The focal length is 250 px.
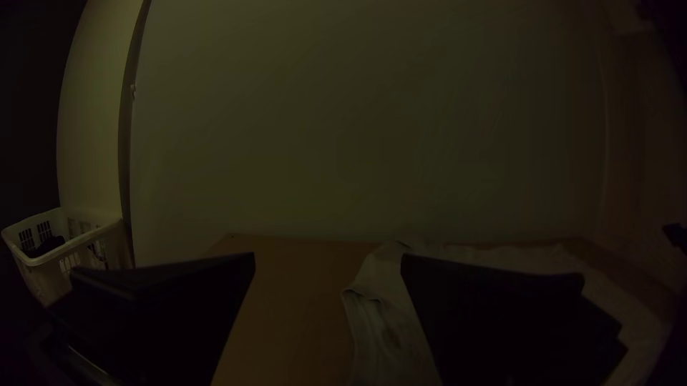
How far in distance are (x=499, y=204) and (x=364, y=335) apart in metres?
0.570

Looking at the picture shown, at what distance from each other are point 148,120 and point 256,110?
0.328 m

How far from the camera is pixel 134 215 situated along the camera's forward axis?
23.20 inches

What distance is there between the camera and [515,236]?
0.597 m

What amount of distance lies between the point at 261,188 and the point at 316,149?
158 mm

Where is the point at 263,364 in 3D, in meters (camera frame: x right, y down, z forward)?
(-0.066, 0.172, 0.204)

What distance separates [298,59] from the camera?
19.57 inches

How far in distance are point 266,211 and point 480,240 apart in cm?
58.8

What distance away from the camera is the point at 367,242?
55.3 centimetres

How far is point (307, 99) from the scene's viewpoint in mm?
522

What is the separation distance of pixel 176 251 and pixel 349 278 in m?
0.527

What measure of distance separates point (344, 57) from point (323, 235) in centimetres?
42.5

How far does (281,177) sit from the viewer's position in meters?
0.565

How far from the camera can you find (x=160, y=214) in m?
0.587

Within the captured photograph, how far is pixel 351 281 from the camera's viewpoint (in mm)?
381

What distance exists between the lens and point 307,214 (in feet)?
1.924

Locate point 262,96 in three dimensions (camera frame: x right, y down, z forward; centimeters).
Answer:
(-14.8, -22.6, 51.8)

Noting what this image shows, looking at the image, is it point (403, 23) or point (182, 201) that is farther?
point (182, 201)

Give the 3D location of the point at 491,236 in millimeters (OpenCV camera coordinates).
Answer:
(476, 120, 599)
